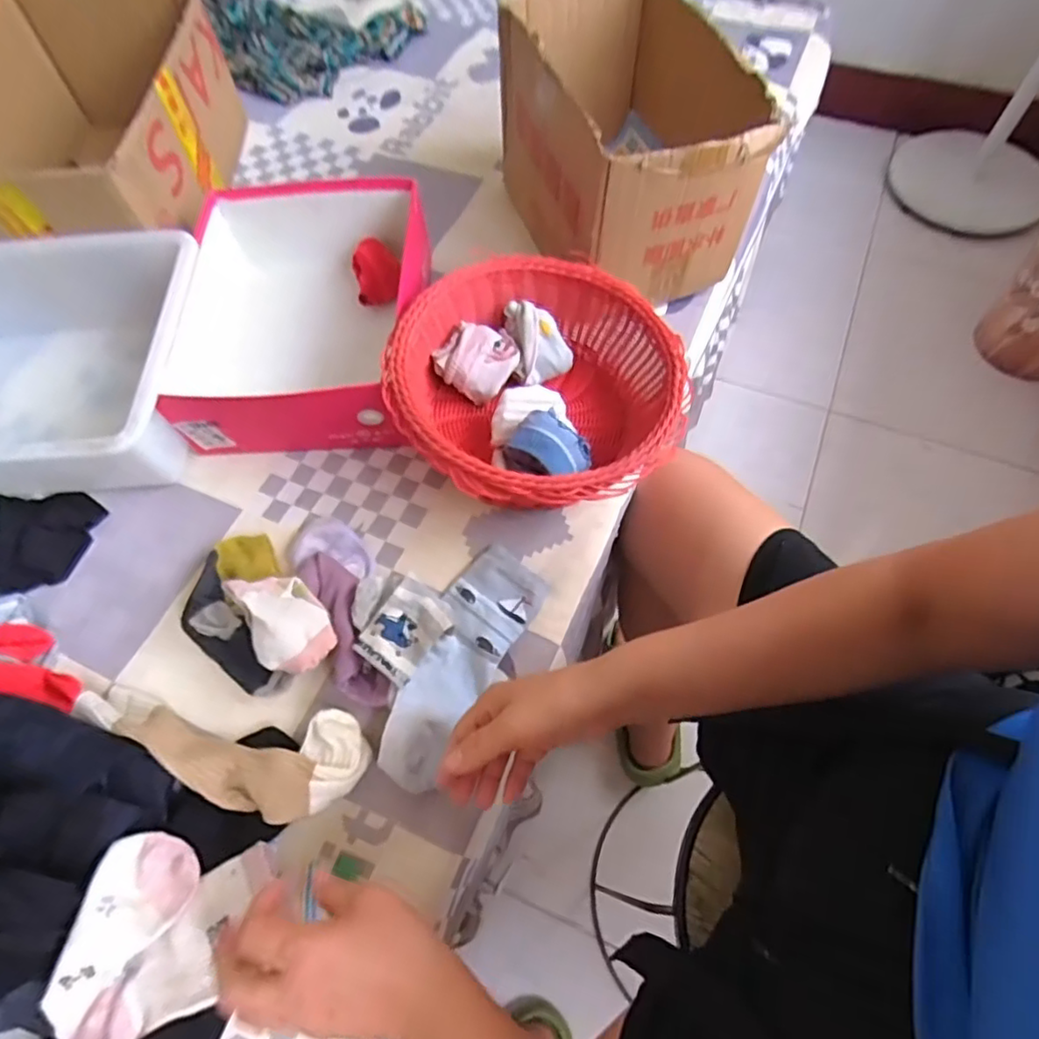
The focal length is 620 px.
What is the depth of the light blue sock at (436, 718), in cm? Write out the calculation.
Opposite edges: (475, 649), (392, 781)
Actual size: about 13.0 cm
Size in the image = sqrt((475 - 392)^2 + (781 - 649)^2) = 156 px
Distance = focal length * actual size / size in the image = 620 * 13.0 / 156 = 51.7 cm
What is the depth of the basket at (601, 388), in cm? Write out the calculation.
Opposite edges: (380, 383), (689, 381)
Actual size: about 30.7 cm
Size in the image = sqrt((689 - 380)^2 + (383 - 381)^2) = 309 px
Distance = focal length * actual size / size in the image = 620 * 30.7 / 309 = 61.6 cm
